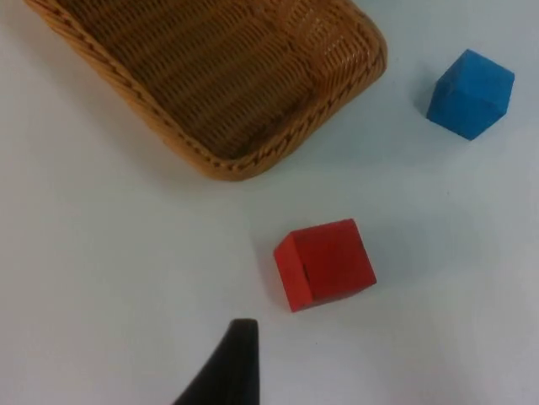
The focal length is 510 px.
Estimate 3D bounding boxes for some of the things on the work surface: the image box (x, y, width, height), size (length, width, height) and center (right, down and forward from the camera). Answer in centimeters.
1. red cube: [275, 219, 101, 93]; [4.9, 4.9, 5.2]; [3.5, 4.7, 36.3] cm
2. blue cube: [427, 50, 88, 90]; [5.4, 4.9, 4.9]; [17.5, -9.3, 46.4] cm

